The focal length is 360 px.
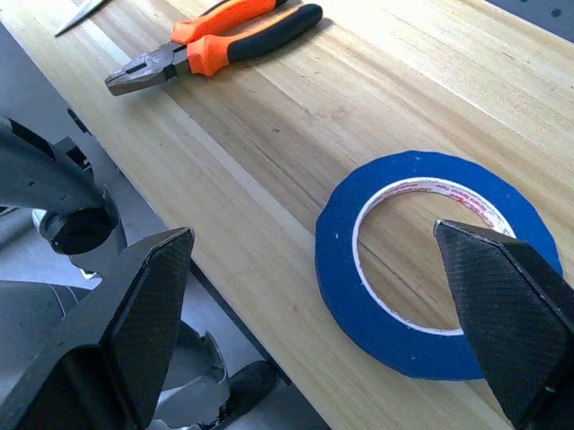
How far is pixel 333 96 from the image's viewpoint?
0.765ft

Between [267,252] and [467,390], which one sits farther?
[267,252]

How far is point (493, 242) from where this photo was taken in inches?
3.06

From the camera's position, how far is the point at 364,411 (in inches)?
5.78

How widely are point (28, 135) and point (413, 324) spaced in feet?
1.393

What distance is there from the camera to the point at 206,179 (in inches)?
8.14

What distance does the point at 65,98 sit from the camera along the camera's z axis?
0.804 feet

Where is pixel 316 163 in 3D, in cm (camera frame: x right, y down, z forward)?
(2.0, -2.9, 20.9)

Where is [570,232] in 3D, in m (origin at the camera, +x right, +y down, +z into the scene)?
(0.147, 0.010, 0.179)

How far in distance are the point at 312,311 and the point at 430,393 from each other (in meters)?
0.060

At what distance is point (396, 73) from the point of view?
0.241m

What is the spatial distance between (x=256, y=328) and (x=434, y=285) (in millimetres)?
88

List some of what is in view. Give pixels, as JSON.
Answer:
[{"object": "tape", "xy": [431, 261]}]

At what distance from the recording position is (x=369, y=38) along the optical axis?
0.852ft

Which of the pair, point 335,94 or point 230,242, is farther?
point 335,94

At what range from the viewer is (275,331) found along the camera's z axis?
165mm

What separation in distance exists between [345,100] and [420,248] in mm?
109

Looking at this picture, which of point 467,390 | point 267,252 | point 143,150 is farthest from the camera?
point 143,150
